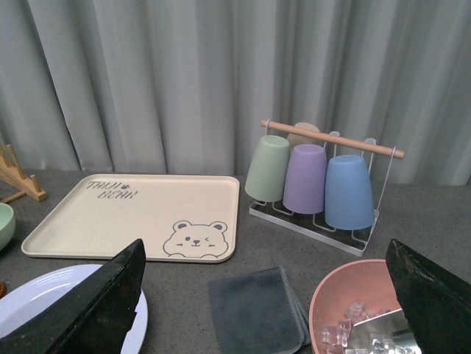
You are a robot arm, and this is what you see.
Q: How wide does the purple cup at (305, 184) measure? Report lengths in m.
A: 0.067 m.
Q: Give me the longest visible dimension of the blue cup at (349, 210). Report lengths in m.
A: 0.117 m.
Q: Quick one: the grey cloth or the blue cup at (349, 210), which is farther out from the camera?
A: The blue cup.
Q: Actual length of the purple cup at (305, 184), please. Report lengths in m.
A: 0.118 m.
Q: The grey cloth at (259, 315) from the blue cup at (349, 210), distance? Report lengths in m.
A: 0.207 m.
